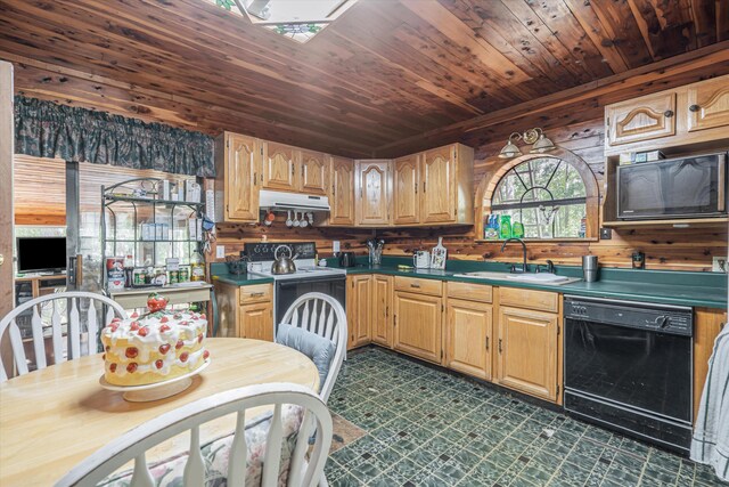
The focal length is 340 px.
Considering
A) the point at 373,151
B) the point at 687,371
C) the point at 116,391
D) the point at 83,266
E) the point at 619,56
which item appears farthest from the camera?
the point at 373,151

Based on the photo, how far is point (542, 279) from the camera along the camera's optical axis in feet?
8.68

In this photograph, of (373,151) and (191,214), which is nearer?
(191,214)

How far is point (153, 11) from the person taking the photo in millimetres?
1804

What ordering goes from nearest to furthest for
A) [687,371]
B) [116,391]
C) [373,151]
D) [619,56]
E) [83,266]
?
1. [116,391]
2. [687,371]
3. [619,56]
4. [83,266]
5. [373,151]

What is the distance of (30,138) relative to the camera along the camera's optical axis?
235cm

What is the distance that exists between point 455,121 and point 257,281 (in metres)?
2.45

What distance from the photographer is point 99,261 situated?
2.69m

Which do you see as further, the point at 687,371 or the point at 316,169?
the point at 316,169

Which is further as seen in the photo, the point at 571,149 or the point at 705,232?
the point at 571,149

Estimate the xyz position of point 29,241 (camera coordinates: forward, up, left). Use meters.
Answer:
(2.89, 0.02, 2.87)

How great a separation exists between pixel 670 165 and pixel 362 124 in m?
2.50

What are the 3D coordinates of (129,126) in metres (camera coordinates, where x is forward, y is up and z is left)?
(2.75, 0.96, 1.92)

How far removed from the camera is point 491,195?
3.41 metres

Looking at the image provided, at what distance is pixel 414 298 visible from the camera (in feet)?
10.8

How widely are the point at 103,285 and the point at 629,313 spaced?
3.72m

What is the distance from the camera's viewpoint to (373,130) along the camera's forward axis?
3.69 metres

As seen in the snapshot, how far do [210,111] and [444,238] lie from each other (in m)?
2.66

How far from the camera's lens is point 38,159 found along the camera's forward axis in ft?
8.18

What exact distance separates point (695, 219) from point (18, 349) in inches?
141

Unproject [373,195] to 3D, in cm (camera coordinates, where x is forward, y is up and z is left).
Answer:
(392, 56, -10)

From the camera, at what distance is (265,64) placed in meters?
2.32

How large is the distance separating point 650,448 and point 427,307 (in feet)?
5.64
